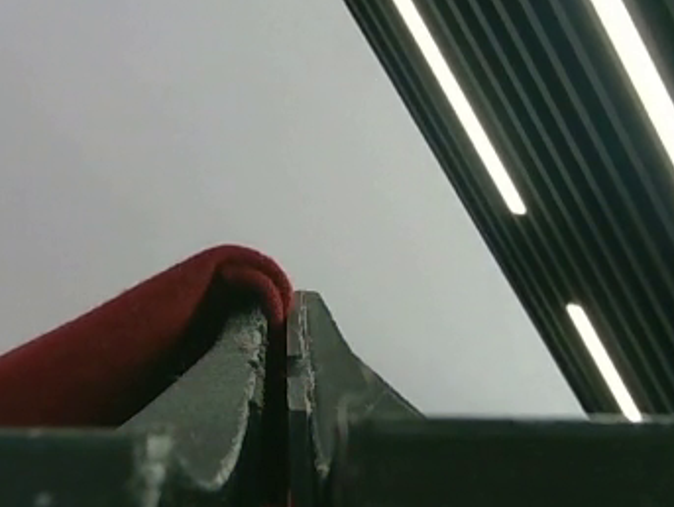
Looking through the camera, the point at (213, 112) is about 65.0 cm away.
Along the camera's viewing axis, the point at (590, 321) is 283.2 cm out.
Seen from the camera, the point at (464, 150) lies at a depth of 269.3 cm.
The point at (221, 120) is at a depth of 65.2 cm.
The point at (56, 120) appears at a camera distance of 62.5 cm.
